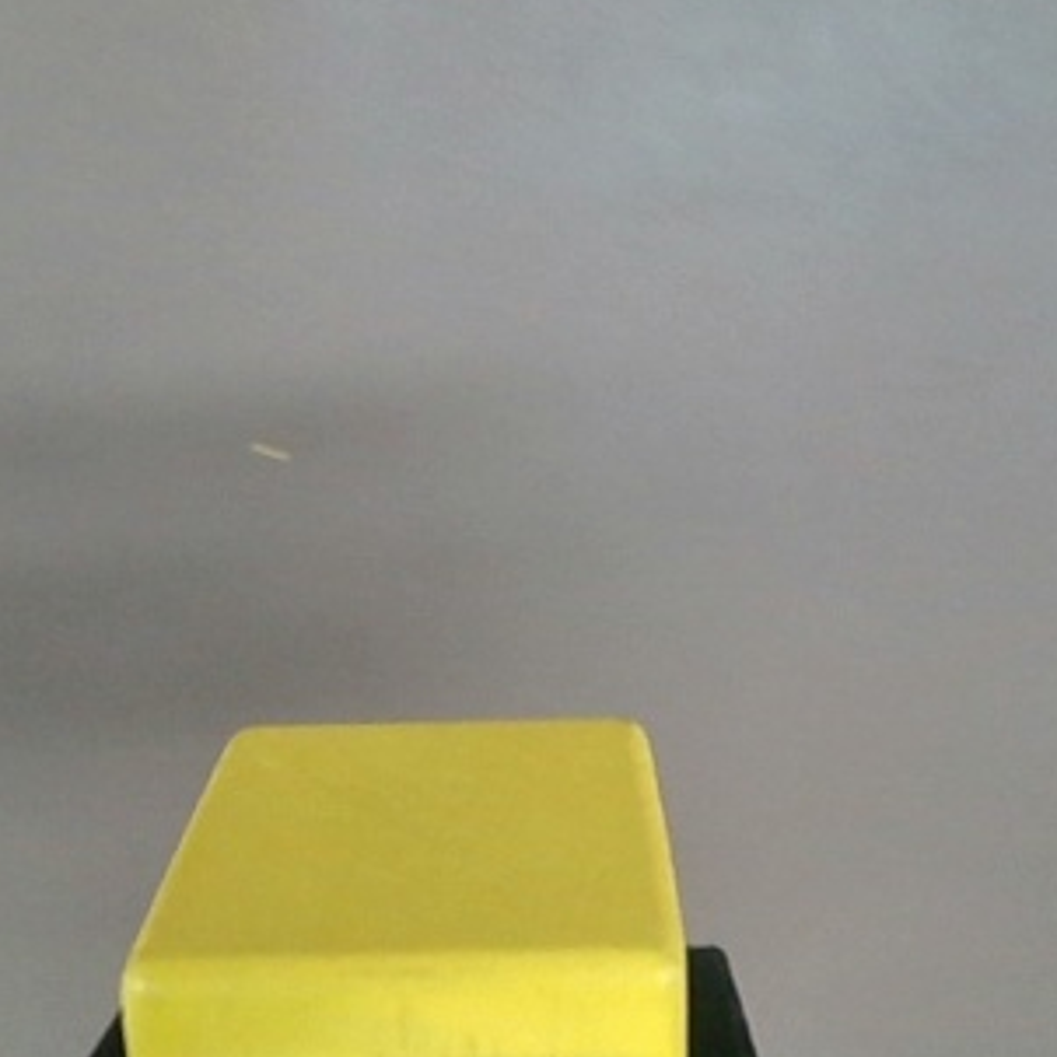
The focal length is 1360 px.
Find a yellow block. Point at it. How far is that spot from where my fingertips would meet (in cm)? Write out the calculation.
Where the fingertips would meet: pixel (437, 1013), depth ≈ 16.4 cm
Yellow block: pixel (404, 1030), depth ≈ 11.5 cm
Ahead = object depth - fingertip depth = 11.5 - 16.4 = -4.9 cm
Right of the fingertips ≈ 0.0 cm
Down from the fingertips ≈ -1.6 cm
Distance = √(ahead² + right² + down²) = √((-4.9)² + 0.0² + (-1.6)²) = 5.2 cm
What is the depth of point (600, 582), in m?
0.543
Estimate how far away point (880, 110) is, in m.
0.501
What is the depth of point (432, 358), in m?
0.525
